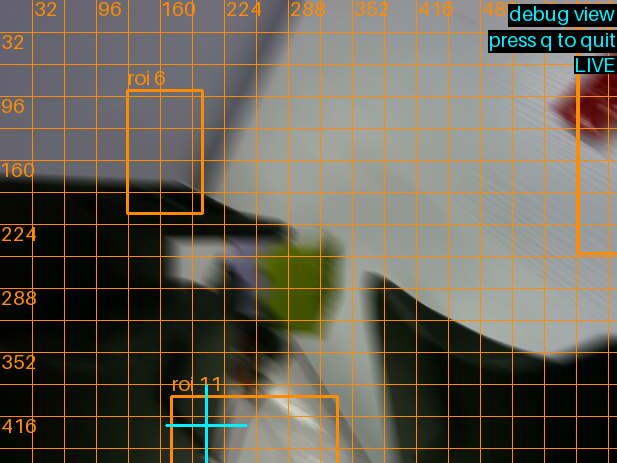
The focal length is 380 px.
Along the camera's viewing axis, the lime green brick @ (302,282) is 139 millimetres out.
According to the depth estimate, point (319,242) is 154 millimetres from the camera.
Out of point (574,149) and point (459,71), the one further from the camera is point (459,71).
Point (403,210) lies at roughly 401 millimetres from the camera.
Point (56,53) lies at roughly 492 millimetres from the camera.
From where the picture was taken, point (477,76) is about 360 millimetres away.
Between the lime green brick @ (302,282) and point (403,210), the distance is 285 millimetres.
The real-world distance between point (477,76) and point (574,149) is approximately 114 millimetres.
